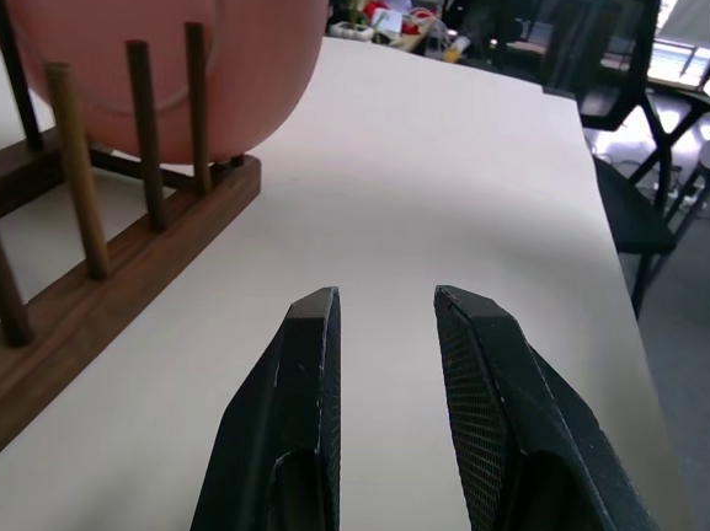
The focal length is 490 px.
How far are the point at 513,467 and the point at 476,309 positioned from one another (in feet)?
0.10

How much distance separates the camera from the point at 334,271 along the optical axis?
24.5 cm

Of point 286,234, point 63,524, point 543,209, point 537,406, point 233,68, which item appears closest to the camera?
point 537,406

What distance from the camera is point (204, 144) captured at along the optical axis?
240 mm

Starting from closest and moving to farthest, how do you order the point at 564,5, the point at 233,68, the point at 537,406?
the point at 537,406 → the point at 233,68 → the point at 564,5

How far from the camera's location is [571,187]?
379 millimetres

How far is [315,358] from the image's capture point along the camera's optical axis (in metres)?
0.07

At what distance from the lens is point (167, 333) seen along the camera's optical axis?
0.20m

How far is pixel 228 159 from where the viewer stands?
266 millimetres

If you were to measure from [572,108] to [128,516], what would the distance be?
0.60 meters

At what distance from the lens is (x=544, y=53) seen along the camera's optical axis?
130.1 cm

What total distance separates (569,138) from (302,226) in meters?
0.33

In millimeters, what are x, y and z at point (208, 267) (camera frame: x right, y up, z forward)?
(-71, -1, 233)

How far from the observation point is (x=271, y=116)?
244mm

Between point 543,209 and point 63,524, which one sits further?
point 543,209

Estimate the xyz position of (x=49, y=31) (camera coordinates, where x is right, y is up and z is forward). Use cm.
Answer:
(-15.0, 11.6, 23.2)

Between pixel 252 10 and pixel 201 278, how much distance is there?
12.0cm

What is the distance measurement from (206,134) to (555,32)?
4.290 feet

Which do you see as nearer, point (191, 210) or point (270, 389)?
point (270, 389)

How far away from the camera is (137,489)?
143 millimetres

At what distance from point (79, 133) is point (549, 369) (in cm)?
16.3

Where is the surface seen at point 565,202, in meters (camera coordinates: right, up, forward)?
(0.152, 0.046, 0.355)

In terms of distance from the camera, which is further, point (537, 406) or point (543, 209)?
point (543, 209)
